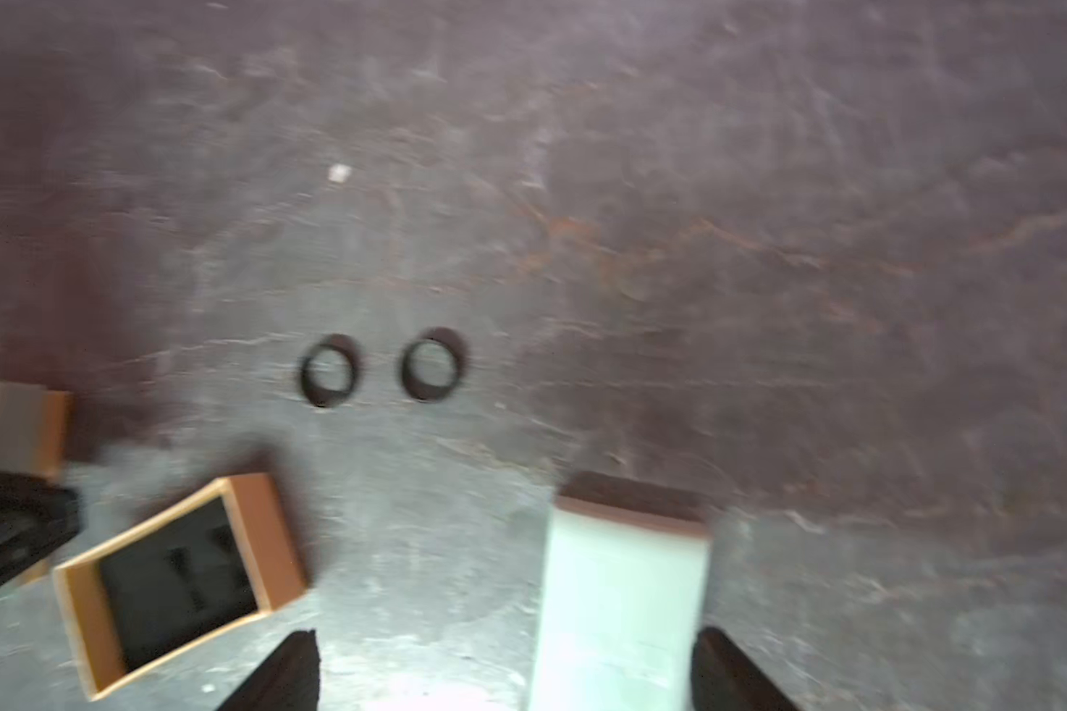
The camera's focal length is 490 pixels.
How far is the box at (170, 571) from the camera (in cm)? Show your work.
True size ≈ 4.8 cm
Opposite edges: (145, 520), (205, 640)
Size in pixels = √((205 − 145)² + (640 − 520)²) = 134 px
Depth = focal length × true size / size in pixels = 490 × 4.8 / 134 = 17.6 cm
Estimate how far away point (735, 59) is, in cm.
17.7
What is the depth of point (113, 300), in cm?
21.6
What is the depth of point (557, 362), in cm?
18.1
